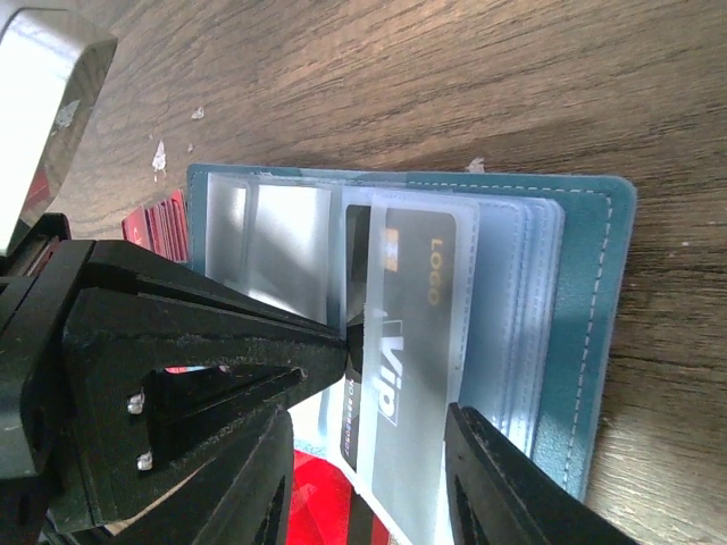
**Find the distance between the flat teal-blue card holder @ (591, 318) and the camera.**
94 millimetres

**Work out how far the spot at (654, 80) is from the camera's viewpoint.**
92 millimetres

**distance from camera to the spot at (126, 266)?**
122 millimetres

